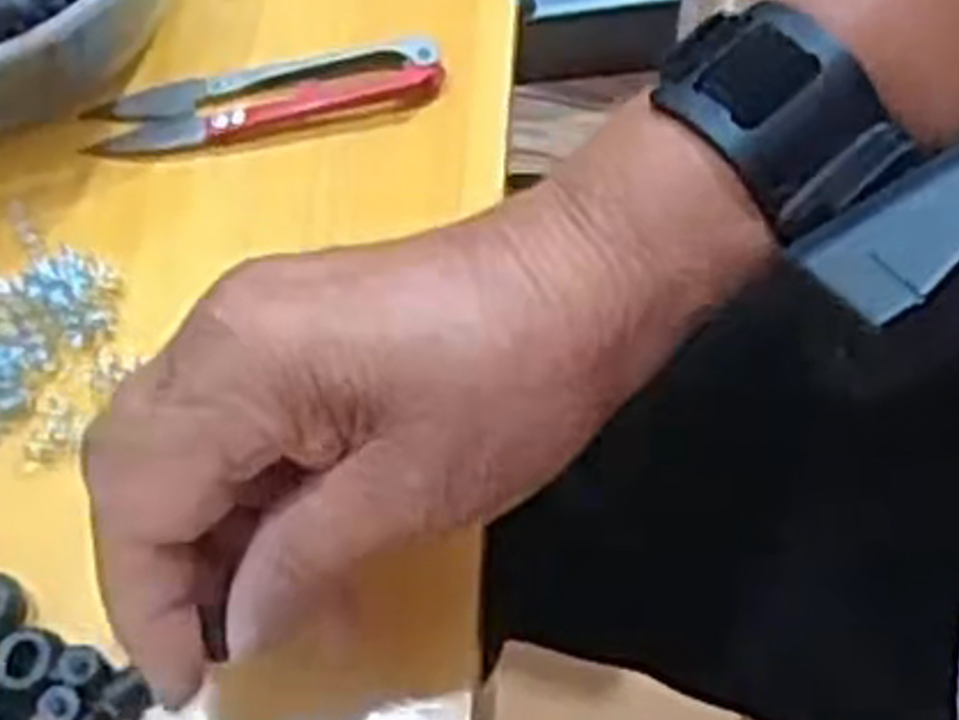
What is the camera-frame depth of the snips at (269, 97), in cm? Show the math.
Edge pixels: (91, 135), (445, 70)
Real size across the line of sight ≈ 10.5 cm
Apparent size = √((445 - 91)² + (135 - 70)²) = 360 px
Focal length ≈ 1520 px
Depth = focal length · real size / apparent size = 1520 · 10.5 / 360 = 44.3 cm
